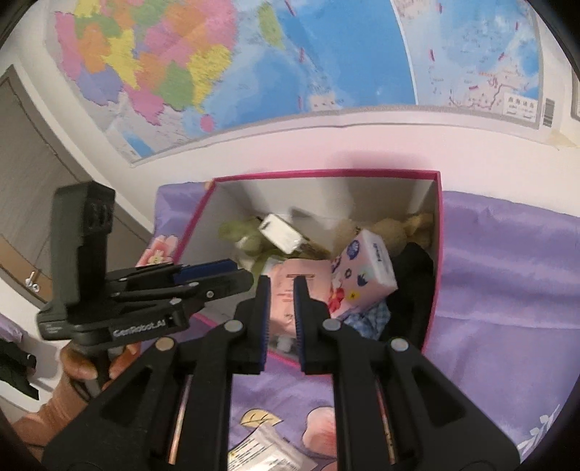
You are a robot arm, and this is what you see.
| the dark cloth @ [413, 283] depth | 0.134 m |
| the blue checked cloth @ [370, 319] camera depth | 0.142 m |
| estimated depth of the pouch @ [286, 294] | 0.194 m |
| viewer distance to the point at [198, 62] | 0.198 m |
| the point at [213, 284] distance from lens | 0.151 m |
